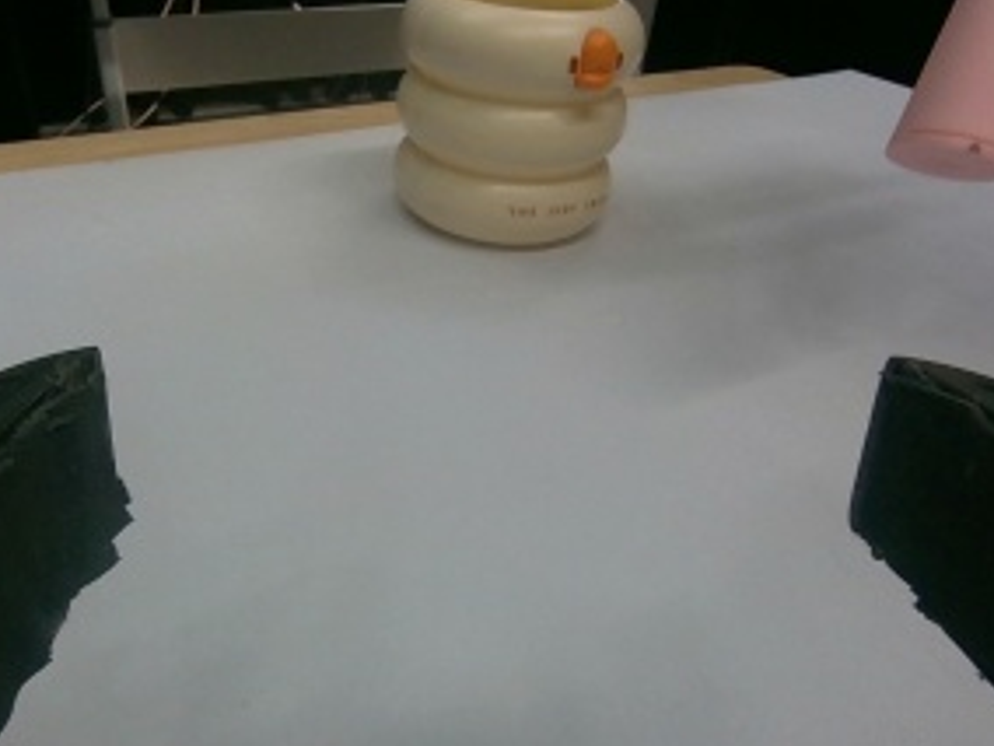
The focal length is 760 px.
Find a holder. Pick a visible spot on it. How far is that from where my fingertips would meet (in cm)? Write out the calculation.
Where the fingertips would meet: at (477, 404), depth ~ 11.4 cm
Holder: at (516, 103), depth ~ 30.2 cm
Forward = object depth - fingertip depth = 30.2 - 11.4 = 18.8 cm
Right of the fingertips ~ 3.1 cm
Down from the fingertips ~ -10.7 cm
Distance = sqrt(forward**2 + right**2 + down**2) = sqrt(18.8**2 + 3.1**2 + (-10.7)**2) = 21.9 cm
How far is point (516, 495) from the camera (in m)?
0.220
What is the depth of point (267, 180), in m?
0.389
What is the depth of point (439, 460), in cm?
22.9
